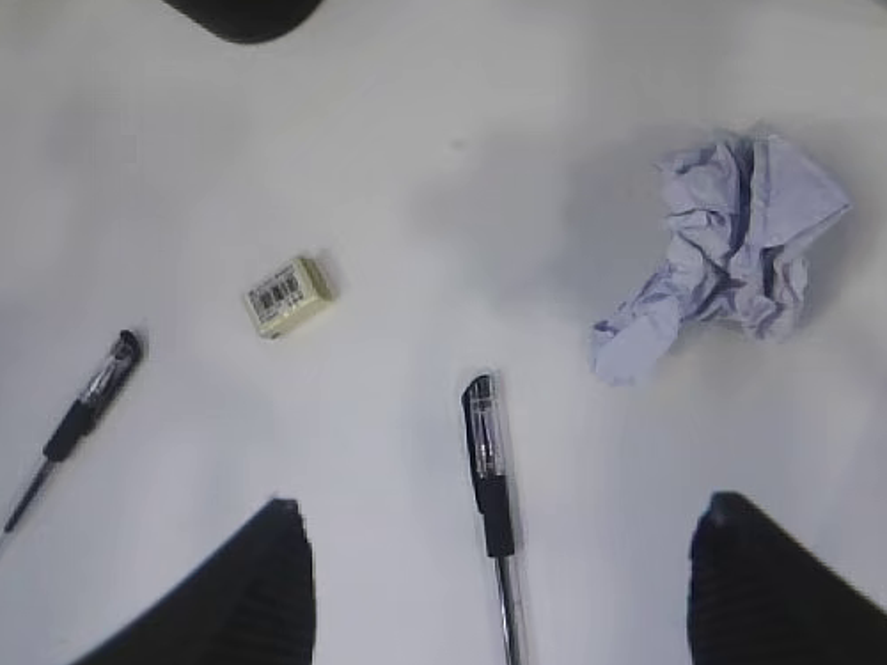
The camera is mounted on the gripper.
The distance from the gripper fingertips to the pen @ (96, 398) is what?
0.327 meters from the fingertips.
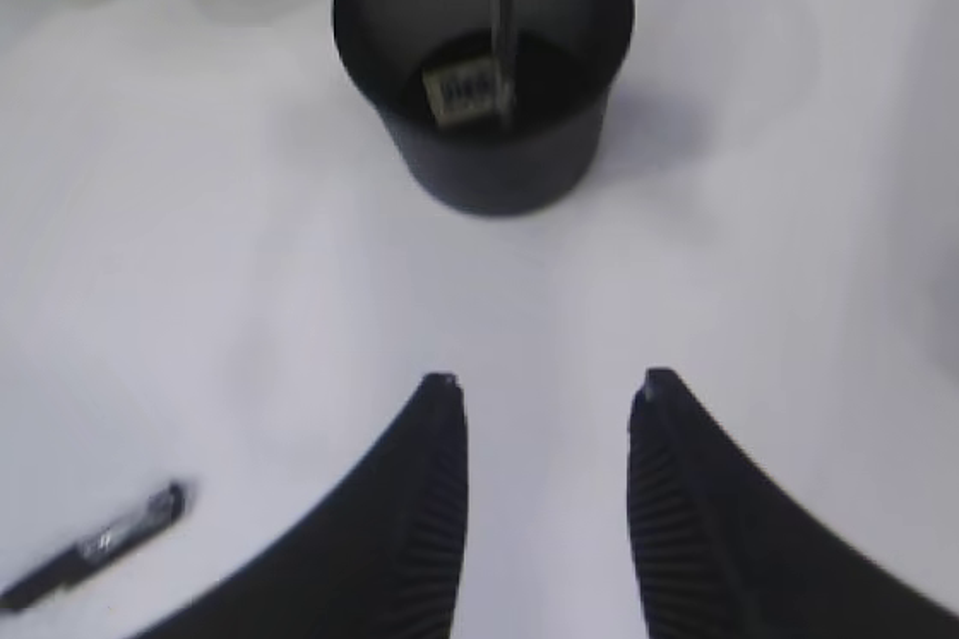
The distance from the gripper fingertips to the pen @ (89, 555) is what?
0.250 meters from the fingertips.
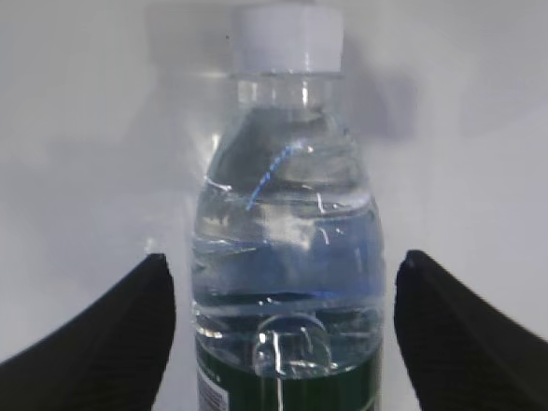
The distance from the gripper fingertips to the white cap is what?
0.080 meters from the fingertips.
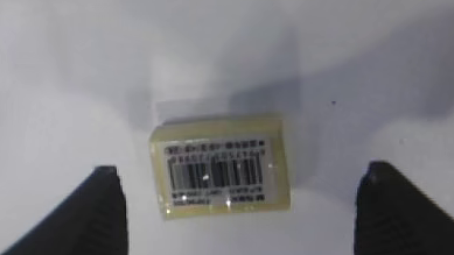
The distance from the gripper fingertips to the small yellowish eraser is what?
0.019 meters from the fingertips.
